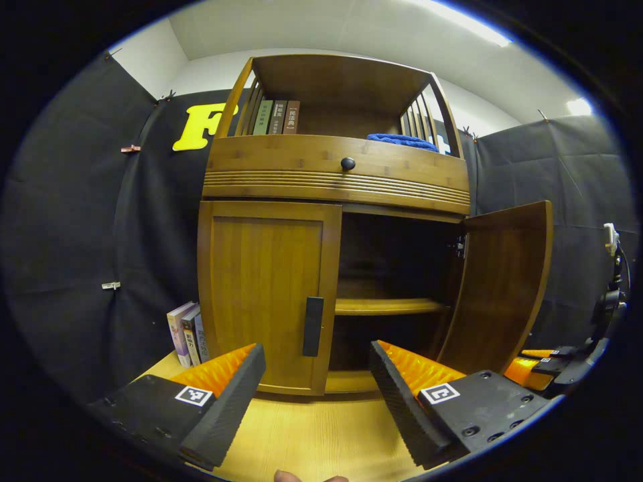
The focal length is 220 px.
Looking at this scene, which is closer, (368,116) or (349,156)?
(349,156)

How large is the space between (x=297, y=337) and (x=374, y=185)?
15.10 inches

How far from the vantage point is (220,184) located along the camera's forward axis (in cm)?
37.9

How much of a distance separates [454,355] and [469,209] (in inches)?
15.19

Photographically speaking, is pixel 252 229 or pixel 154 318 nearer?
pixel 252 229

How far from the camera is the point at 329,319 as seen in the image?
403mm

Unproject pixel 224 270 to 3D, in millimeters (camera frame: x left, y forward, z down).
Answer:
(194, 392, 67)

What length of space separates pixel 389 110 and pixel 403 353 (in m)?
0.962

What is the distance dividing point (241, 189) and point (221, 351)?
1.371 ft

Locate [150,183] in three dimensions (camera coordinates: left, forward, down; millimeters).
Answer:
(789, 726, -307)

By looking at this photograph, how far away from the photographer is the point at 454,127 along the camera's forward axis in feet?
1.285

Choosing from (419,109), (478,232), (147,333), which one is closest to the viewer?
(478,232)

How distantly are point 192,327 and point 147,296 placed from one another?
495 mm

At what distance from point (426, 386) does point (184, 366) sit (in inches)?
31.89

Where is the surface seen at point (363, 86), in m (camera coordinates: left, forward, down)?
(-0.157, 0.571, -0.637)

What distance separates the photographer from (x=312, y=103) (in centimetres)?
71.9

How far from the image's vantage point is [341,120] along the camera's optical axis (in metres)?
0.761

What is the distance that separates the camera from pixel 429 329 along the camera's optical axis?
50.1 cm

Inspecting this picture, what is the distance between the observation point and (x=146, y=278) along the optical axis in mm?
740

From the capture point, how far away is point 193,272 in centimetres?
79.5

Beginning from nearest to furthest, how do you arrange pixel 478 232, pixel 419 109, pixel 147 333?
pixel 478 232 → pixel 419 109 → pixel 147 333

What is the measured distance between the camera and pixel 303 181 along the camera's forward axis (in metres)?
0.387

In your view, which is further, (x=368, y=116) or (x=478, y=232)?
(x=368, y=116)
